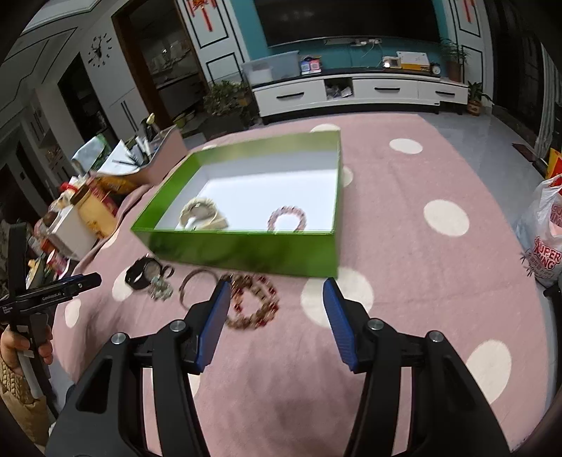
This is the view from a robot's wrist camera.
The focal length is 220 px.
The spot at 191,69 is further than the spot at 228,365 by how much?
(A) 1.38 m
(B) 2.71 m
B
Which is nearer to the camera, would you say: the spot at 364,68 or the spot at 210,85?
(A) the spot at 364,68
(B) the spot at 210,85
A
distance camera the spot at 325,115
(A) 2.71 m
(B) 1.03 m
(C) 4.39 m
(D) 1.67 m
D
